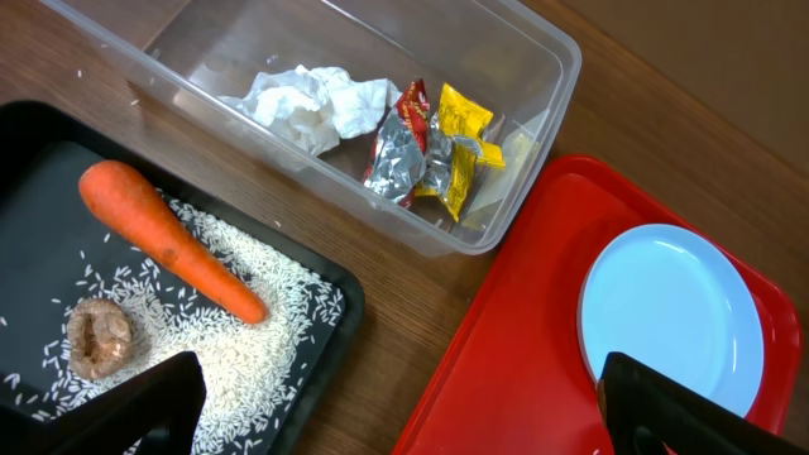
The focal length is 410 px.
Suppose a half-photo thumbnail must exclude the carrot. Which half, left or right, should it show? right
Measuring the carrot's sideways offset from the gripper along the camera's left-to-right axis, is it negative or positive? negative
